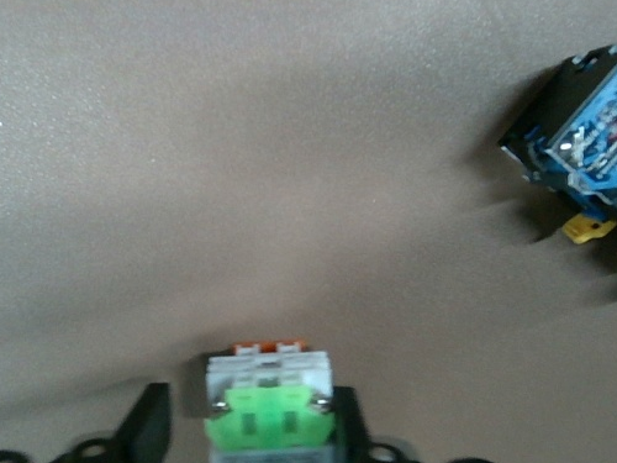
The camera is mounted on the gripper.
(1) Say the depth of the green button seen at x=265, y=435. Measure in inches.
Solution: 5.3 in
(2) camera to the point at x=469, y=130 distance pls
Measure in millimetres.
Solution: 149 mm
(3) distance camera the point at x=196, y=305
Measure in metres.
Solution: 0.153 m
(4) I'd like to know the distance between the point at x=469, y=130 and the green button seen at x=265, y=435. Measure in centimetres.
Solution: 10.9 cm
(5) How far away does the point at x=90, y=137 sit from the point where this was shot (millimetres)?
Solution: 138 mm
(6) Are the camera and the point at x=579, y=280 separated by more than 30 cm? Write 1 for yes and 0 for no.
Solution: 0
